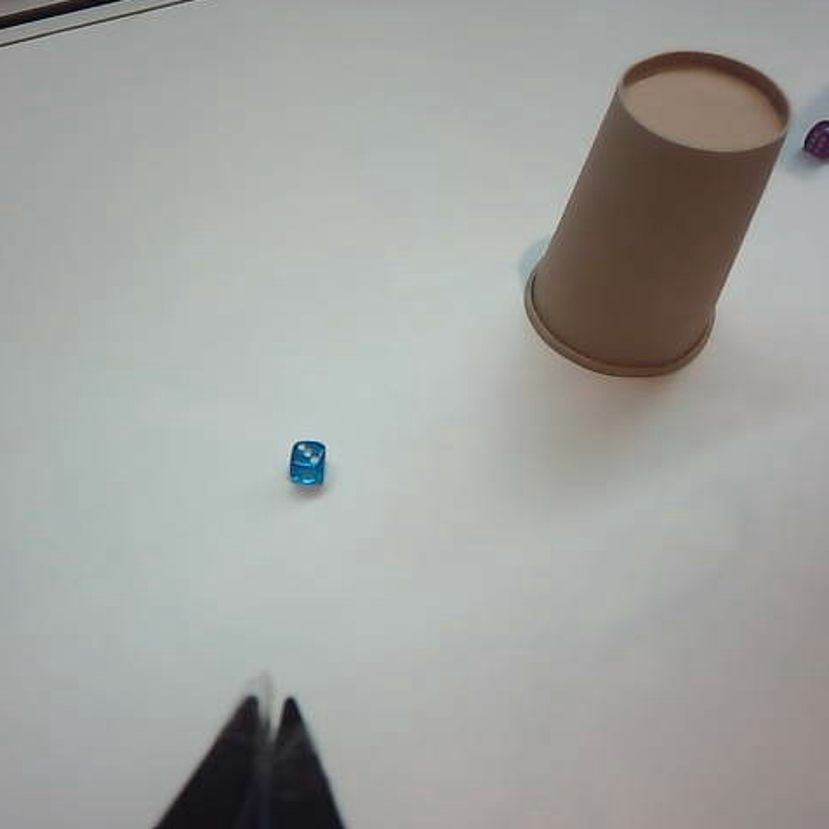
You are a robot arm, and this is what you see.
Scanning the image like a line of English text, which would you come to first, the tan paper cup or the tiny glossy blue die near <306, 456>? -> the tiny glossy blue die
Is it false or true that the tiny glossy blue die near <306, 456> lies on the side of the tan paper cup opposite the right? -> true
